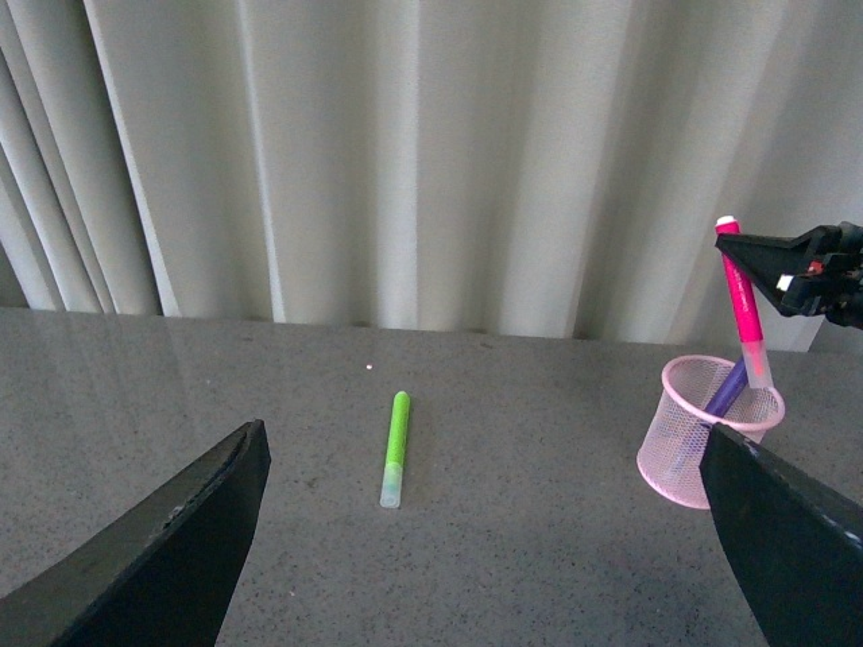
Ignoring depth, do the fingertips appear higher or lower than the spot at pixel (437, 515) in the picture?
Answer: higher
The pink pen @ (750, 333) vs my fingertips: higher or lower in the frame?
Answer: higher
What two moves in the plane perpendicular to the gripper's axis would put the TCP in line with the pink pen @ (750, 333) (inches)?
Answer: right 8.4 in, then down 4.7 in
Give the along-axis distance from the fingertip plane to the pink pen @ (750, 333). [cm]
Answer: 24.4 cm
